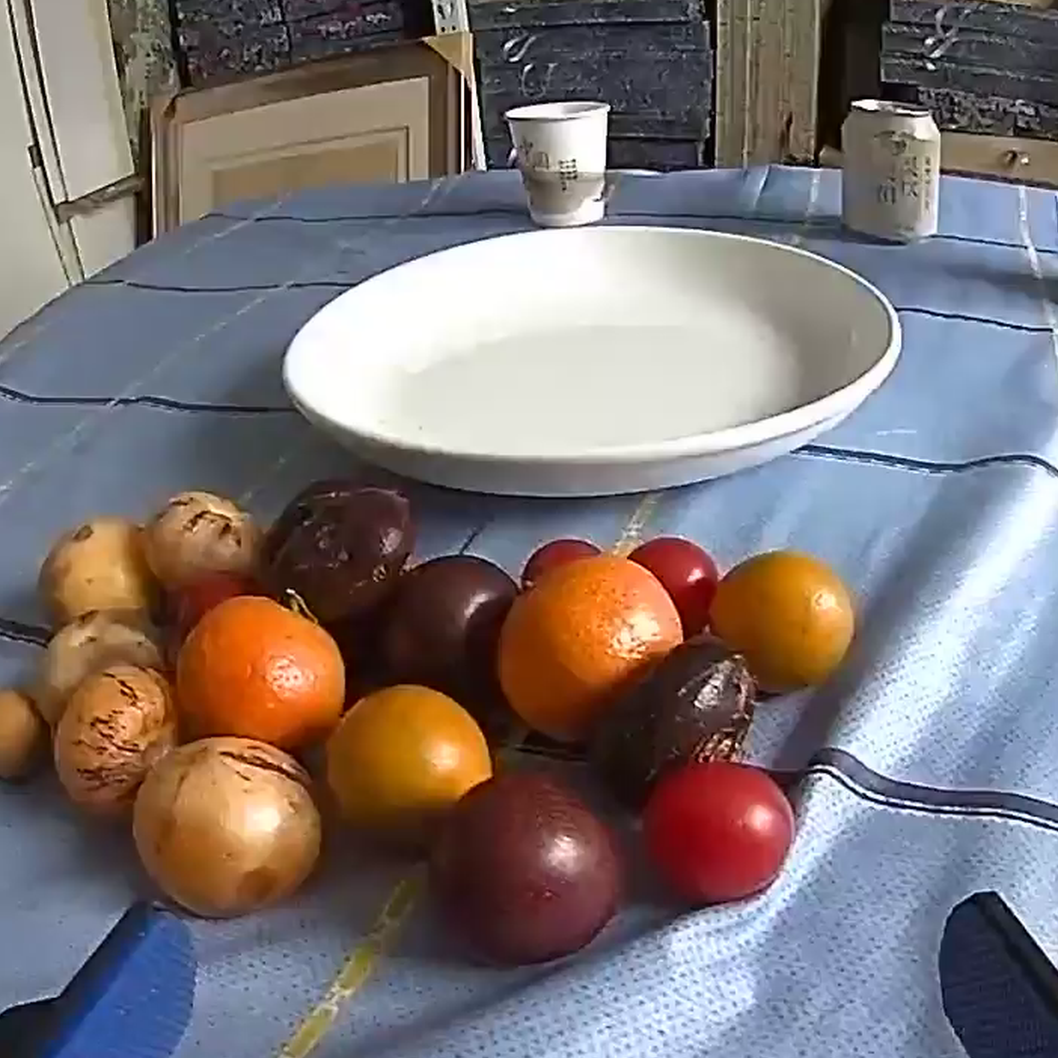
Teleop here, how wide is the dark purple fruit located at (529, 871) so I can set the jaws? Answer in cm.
3.8 cm.
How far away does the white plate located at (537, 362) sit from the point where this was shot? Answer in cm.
40.4 cm.
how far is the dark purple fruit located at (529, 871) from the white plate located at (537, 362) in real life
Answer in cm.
28.6 cm.
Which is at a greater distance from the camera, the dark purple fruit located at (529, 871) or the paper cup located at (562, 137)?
The paper cup.
